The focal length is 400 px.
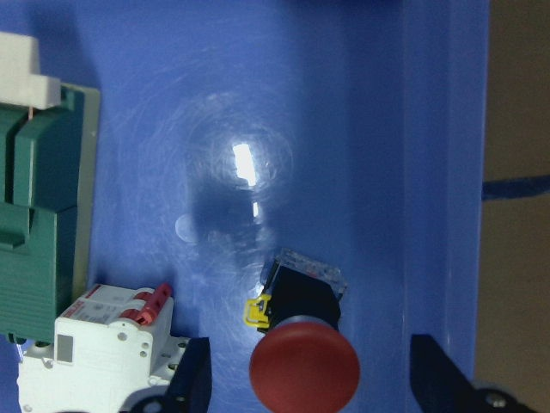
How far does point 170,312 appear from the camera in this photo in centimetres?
21.0

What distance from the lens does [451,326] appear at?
0.608ft

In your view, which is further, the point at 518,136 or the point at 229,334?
the point at 229,334

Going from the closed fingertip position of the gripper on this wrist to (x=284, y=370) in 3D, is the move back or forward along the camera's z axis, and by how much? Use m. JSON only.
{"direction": "back", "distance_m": 0.026}

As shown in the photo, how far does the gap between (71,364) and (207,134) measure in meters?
0.125

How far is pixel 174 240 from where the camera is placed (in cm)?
20.5

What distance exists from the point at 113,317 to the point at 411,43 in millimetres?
182

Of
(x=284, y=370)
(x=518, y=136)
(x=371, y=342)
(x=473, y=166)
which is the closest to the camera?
(x=284, y=370)

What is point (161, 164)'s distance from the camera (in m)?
0.195

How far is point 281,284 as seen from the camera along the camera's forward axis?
0.173 meters

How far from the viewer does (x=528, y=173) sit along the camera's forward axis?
194mm

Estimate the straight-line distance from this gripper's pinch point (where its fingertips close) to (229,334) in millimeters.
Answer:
70

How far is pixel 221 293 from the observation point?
21.2 cm

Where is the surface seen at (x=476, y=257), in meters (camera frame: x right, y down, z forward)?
(0.087, 0.022, 0.175)

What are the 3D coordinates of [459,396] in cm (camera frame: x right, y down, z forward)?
(5.4, 5.5, 11.7)

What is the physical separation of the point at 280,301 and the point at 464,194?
90mm

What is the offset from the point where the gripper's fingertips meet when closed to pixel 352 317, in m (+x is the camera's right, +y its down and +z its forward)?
(0.028, 0.001, 0.052)

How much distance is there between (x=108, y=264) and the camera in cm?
20.8

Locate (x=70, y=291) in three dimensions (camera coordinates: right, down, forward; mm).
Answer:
(-100, 40, 192)

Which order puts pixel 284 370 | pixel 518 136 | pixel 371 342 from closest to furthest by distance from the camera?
1. pixel 284 370
2. pixel 518 136
3. pixel 371 342

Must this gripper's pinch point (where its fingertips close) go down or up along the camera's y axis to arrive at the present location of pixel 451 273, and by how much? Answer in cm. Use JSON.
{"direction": "up", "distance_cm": 2.8}

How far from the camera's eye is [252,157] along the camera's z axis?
7.59 inches

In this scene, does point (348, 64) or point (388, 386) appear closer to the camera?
point (348, 64)

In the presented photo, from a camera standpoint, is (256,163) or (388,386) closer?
(256,163)

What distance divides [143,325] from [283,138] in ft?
0.356

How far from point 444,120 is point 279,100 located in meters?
0.073
